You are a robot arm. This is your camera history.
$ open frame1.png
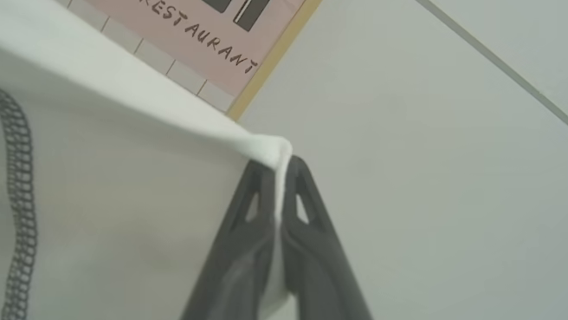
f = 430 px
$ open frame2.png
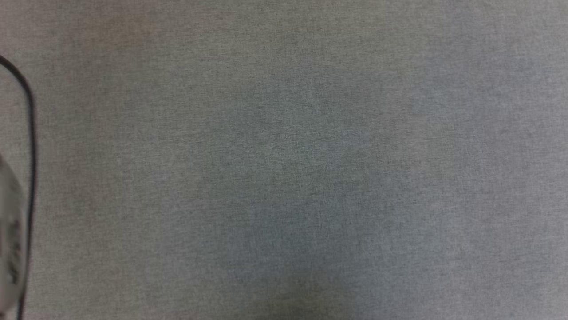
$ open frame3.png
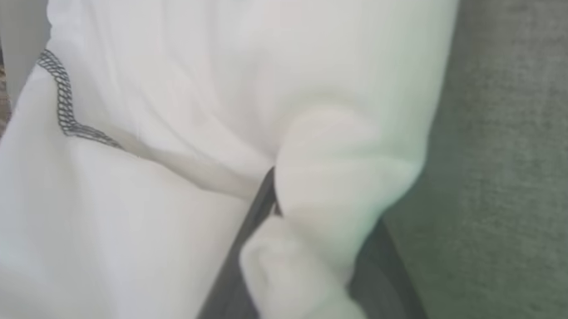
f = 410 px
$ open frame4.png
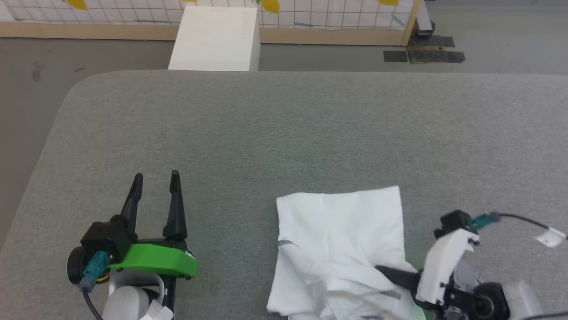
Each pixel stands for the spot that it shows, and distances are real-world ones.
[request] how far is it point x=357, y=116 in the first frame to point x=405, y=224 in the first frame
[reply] 27.3 cm
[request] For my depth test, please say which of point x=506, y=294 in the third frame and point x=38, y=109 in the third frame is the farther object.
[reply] Point x=38, y=109 in the third frame
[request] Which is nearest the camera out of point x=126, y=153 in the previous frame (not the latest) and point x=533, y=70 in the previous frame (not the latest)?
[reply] Point x=533, y=70 in the previous frame (not the latest)
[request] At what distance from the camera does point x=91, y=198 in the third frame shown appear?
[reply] 15.0 cm
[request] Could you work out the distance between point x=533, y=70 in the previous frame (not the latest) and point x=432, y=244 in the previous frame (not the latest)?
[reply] 4.9 cm
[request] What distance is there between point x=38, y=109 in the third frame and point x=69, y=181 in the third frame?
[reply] 3.4 cm
